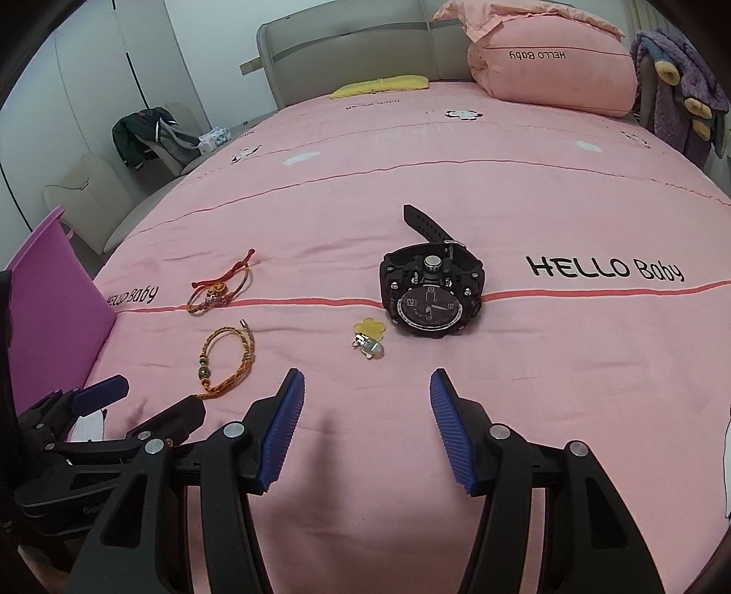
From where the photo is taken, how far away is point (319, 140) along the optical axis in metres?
0.554

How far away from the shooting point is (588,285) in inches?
6.44

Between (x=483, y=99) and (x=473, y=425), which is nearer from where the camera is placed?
(x=473, y=425)

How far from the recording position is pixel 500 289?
0.593 ft

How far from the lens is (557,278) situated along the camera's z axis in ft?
0.575

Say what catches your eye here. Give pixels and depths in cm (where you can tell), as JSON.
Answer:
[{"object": "gold braided bracelet", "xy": [226, 360]}, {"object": "purple box wall", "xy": [50, 311]}, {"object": "small yellow flower charm", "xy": [370, 336], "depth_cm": 18.0}, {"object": "gold charm", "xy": [220, 285], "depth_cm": 24.4}, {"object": "black wristwatch", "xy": [432, 290], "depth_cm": 15.3}]

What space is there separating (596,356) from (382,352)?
139 mm

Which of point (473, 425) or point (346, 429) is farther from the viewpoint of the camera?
point (346, 429)

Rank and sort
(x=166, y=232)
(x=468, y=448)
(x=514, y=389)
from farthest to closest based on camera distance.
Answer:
1. (x=166, y=232)
2. (x=514, y=389)
3. (x=468, y=448)

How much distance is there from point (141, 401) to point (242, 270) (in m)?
0.163

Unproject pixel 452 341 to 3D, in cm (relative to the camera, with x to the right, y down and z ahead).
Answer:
(5.2, 1.8, 16.6)

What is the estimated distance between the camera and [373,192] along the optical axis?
1.025 feet

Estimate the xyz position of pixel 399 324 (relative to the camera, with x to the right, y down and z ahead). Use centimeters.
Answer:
(2.1, 0.8, 18.2)

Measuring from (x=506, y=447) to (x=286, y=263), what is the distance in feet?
0.762

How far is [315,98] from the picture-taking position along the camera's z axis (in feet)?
3.929

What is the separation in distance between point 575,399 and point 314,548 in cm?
15.6

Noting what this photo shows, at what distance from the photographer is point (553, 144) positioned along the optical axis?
1.179 ft

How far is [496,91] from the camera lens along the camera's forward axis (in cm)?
66.4
